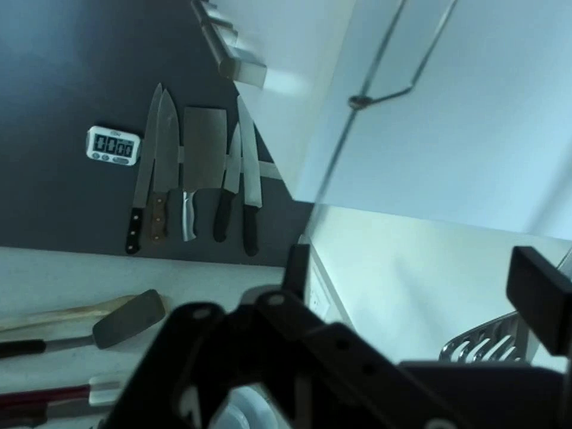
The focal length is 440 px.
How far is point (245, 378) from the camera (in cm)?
11.6
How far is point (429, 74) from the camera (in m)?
0.236
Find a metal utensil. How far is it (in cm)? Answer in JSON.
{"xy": [203, 120], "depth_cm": 82.5}
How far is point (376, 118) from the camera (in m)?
0.241
